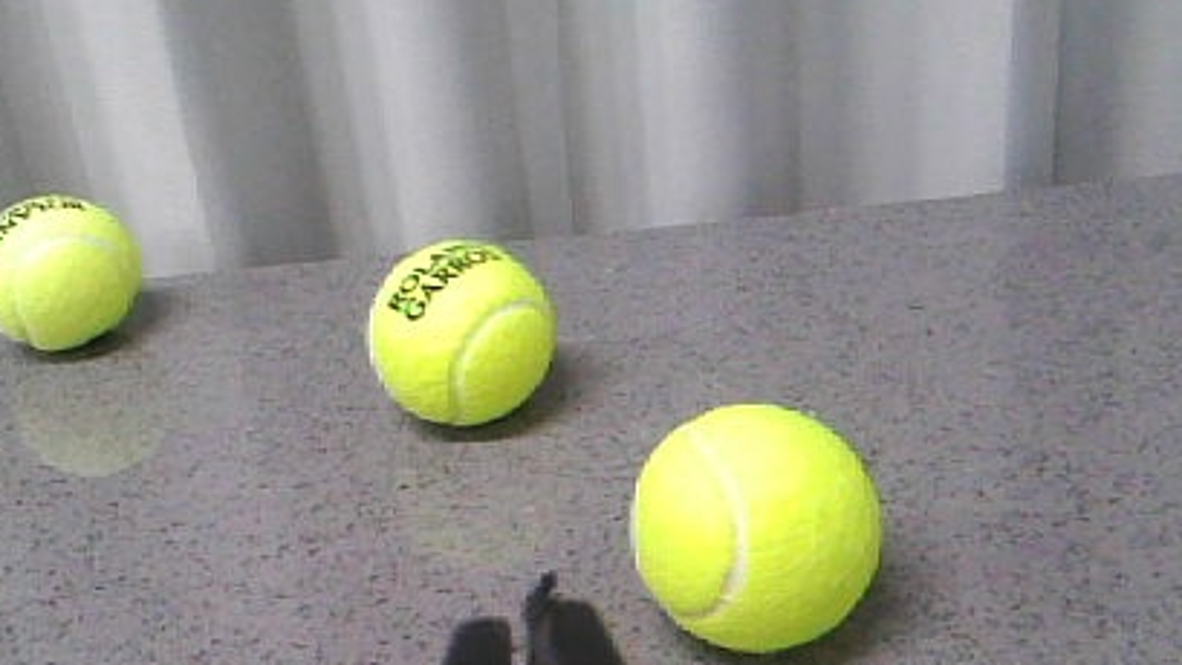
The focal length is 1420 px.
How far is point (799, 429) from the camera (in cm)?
38.2
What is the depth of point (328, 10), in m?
0.667
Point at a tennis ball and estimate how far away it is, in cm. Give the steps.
Position in the image: (758, 527)
Opposite edges: (634, 529), (879, 529)
Apparent size = 879 - 634 = 245 px
Actual size ~ 6.4 cm
Distance from the camera = focal length * actual size / apparent size = 1420 * 6.4 / 245 = 37.1 cm
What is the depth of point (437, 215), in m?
0.697
